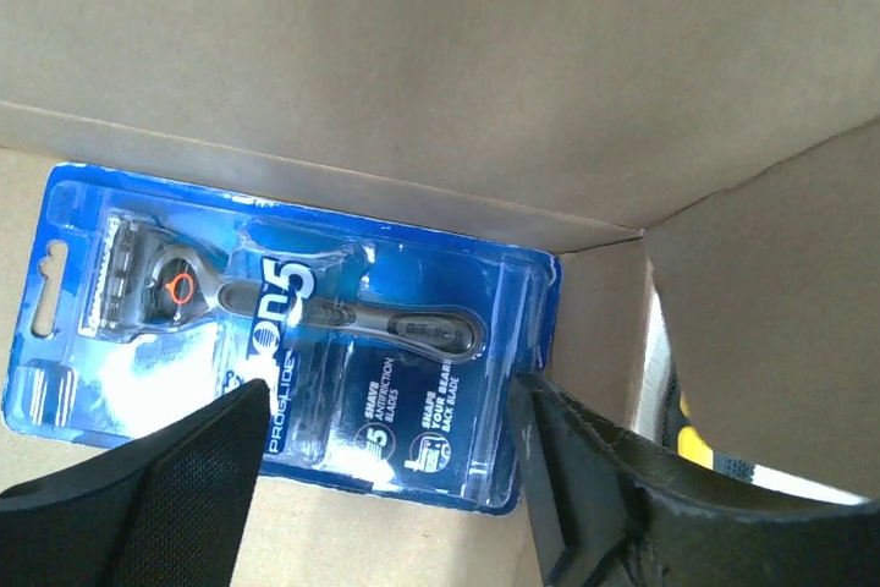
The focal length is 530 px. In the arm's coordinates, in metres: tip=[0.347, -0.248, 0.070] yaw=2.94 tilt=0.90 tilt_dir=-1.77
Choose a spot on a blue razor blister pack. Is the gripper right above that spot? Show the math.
Blue razor blister pack: pixel (214, 287)
Going straight down, the gripper lands at: (404, 369)
Error right in the image ~ -0.066 m
Error up in the image ~ 0.029 m
Image right, in the arm's axes = (cos(yaw), sin(yaw)) = (cos(2.94), sin(2.94)) = (-0.980, 0.200)
Image up, in the arm's axes = (-sin(yaw), cos(yaw)) = (-0.200, -0.980)
Move = error right * image right + error up * image up = -0.066 * (-0.980, 0.200) + 0.029 * (-0.200, -0.980) = (0.059, -0.042) m
Goal = tip + move = (0.347, -0.248) + (0.059, -0.042) = (0.406, -0.290) m
Length of the move = sqrt(0.059**2 + (-0.042)**2) = 0.072 m
Lined up (within 0.02 m)? 0.072 >= 0.02, so no
